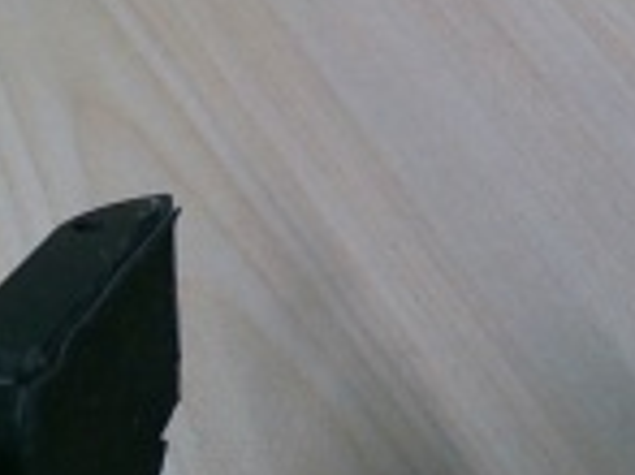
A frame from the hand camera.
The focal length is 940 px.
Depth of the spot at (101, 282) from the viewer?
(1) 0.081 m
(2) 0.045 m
1
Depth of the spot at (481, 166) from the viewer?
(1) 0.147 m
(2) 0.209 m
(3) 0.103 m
1
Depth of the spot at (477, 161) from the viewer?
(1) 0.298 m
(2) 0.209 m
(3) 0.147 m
3
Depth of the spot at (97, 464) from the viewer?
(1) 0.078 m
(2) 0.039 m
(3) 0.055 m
1
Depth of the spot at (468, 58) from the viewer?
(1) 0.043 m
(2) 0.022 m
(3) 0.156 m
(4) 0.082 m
3
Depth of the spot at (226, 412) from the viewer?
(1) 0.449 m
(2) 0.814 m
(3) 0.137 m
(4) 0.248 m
3
